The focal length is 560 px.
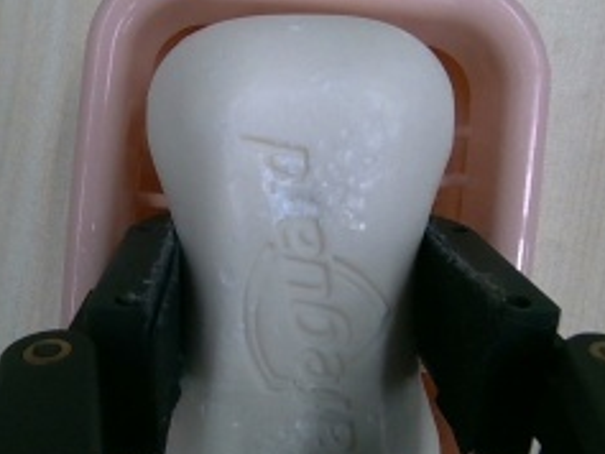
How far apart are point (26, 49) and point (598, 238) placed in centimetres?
14.7

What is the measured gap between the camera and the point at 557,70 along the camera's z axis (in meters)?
0.139

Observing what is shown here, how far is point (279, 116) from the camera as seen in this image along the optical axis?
0.242 ft

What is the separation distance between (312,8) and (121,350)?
7.2cm

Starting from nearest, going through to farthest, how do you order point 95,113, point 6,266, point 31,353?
1. point 31,353
2. point 95,113
3. point 6,266

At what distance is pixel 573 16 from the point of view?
0.453 feet

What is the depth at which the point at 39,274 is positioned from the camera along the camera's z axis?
5.17 inches

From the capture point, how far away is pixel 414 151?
3.07 inches

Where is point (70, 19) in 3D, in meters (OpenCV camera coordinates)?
(-0.057, -0.051, 0.130)

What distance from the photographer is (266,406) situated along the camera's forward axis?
75 mm

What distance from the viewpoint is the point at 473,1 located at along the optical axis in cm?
10.4

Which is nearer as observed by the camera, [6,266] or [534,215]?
[534,215]

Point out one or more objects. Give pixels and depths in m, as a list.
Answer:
- pink soap dish (511, 80): 0.106 m
- white soap bar (299, 172): 0.074 m

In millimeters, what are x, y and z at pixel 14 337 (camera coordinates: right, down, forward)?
(-72, 28, 131)

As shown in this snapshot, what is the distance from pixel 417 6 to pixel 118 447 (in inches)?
3.54

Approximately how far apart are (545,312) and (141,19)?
8.3 cm

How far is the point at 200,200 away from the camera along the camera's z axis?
0.251 ft

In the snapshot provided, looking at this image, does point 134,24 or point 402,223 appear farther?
point 134,24
